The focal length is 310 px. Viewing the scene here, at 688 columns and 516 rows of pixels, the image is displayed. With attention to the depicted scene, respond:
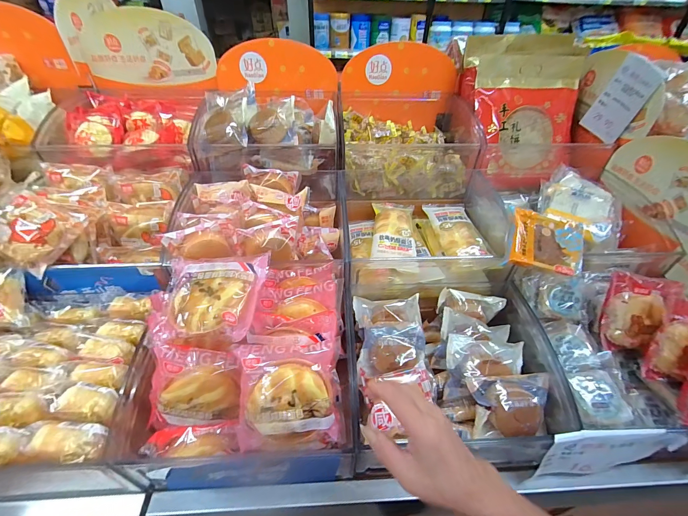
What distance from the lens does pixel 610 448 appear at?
16.73 inches

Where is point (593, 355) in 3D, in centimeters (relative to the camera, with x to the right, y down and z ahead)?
(38.0, 14.9, 47.2)

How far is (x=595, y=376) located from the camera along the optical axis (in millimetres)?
454

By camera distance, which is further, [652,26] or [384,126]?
[652,26]

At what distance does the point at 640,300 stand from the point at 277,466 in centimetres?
58.7

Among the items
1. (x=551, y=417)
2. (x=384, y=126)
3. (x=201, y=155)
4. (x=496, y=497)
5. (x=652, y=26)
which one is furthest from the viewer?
(x=652, y=26)

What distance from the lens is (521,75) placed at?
27.44 inches

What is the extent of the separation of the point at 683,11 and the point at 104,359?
2956 mm

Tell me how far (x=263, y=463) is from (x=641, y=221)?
795 mm

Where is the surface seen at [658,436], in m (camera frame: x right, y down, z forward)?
(0.430, 0.244, 0.424)

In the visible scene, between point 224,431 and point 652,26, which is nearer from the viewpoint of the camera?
point 224,431

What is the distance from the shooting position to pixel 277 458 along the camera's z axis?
414 millimetres

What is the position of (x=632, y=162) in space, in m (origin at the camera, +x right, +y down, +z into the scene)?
(0.583, -0.193, 0.626)

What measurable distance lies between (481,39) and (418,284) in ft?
1.951

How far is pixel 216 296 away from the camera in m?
0.405

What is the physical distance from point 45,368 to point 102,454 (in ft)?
0.494

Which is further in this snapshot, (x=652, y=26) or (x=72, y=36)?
(x=652, y=26)

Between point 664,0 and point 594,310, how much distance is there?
2.369m

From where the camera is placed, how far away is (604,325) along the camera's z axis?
0.487 m

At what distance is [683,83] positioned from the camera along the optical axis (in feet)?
2.066

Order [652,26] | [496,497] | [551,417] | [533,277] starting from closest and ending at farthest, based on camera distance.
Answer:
[496,497], [551,417], [533,277], [652,26]

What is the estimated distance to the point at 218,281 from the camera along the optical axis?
41.8 centimetres

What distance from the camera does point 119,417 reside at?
40.4 cm
